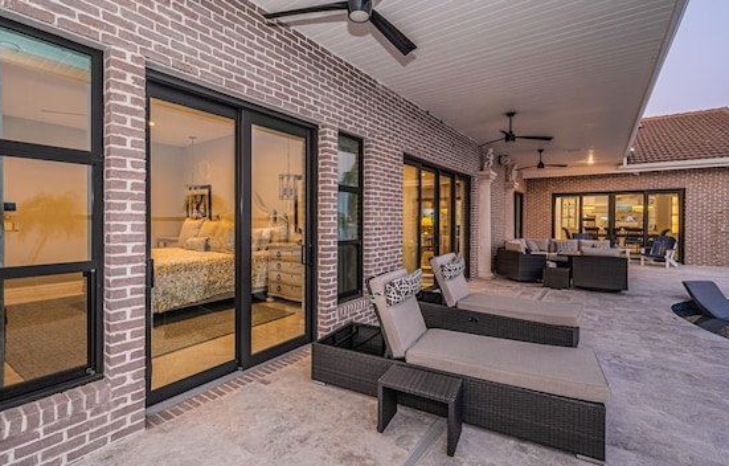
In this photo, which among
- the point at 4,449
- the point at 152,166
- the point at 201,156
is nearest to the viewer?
the point at 4,449

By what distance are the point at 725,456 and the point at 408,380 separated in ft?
6.41

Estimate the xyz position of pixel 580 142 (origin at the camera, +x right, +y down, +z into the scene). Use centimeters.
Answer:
(511, -216, 906)

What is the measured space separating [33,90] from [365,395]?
10.2 feet

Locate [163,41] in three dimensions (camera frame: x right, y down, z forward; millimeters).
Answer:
(-1442, -1365, 2506)

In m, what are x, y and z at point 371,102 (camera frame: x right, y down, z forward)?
(0.07, -1.75, 4.89)

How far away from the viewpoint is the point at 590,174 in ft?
45.1

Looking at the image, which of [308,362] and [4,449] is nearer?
[4,449]

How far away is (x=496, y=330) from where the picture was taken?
393 centimetres

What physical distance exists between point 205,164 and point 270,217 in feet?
2.83

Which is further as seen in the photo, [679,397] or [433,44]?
[433,44]

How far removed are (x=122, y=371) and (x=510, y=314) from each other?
3.68 meters

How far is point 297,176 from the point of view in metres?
4.12

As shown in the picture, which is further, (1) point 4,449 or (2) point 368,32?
(2) point 368,32

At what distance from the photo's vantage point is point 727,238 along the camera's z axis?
39.1ft

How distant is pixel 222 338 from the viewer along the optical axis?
3.56 m

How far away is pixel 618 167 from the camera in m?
12.8

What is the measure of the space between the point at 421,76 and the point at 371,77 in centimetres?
66

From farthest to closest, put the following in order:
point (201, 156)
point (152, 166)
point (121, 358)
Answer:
point (201, 156)
point (152, 166)
point (121, 358)

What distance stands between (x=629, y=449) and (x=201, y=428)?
2.78 metres

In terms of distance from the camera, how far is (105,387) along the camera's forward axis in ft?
7.29

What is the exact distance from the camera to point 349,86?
448 cm

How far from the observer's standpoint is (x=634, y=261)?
13.4 m
